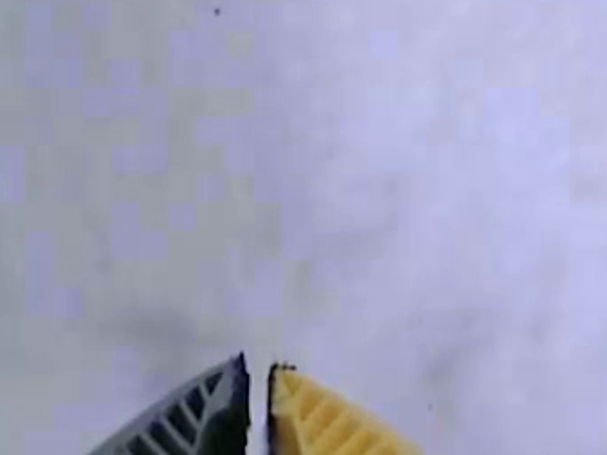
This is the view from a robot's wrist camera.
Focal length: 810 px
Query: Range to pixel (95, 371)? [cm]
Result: 13.2
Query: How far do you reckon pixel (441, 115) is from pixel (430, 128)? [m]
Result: 0.003
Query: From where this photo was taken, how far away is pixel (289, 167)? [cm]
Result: 13.4
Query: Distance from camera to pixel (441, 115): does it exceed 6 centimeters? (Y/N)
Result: Y
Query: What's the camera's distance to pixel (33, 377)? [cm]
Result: 13.1
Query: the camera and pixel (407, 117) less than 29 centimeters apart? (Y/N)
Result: Y
